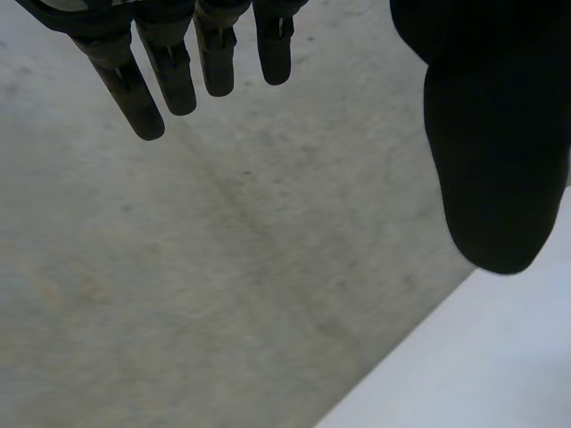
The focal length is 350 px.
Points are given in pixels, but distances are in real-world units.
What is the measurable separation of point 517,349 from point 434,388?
117 millimetres

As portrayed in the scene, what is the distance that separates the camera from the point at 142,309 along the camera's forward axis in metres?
0.571

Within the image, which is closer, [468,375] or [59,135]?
[468,375]

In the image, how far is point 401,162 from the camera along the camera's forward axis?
73.3cm

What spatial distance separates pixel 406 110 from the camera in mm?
762

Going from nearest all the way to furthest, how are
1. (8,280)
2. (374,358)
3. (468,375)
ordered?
(468,375)
(8,280)
(374,358)

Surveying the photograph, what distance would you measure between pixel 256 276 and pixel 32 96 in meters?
0.500

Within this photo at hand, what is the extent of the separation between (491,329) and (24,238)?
0.726 m

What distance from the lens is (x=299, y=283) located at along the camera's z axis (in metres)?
0.636

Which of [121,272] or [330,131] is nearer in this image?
[121,272]

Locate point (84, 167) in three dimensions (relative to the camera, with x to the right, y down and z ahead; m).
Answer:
(-0.347, -0.086, 0.597)

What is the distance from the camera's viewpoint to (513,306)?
20.18 inches

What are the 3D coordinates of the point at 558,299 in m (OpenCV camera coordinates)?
(0.362, 0.109, 0.460)

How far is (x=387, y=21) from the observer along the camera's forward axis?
0.803 metres

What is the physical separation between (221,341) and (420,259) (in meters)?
0.411

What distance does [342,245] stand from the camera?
667mm

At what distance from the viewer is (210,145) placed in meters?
0.653

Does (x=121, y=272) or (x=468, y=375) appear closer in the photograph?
(x=468, y=375)

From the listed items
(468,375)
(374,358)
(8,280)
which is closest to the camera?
(468,375)

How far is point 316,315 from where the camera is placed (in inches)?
24.81

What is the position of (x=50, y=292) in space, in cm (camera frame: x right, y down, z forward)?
(-37.2, 12.0, 54.8)

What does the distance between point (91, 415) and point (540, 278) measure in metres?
0.715

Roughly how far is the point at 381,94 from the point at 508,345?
0.538m
